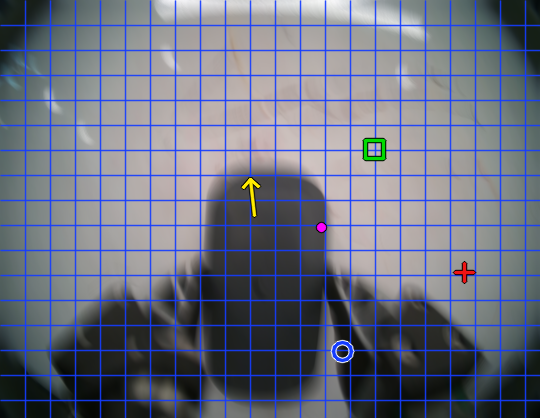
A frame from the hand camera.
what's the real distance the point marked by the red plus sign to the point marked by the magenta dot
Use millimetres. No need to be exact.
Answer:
114mm
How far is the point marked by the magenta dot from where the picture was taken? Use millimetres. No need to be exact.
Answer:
98mm
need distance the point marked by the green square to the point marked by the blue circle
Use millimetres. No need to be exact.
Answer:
108mm
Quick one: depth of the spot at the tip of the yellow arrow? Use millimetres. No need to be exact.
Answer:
96mm
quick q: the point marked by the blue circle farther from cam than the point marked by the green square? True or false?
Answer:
false
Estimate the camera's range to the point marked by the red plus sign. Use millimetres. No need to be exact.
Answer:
115mm
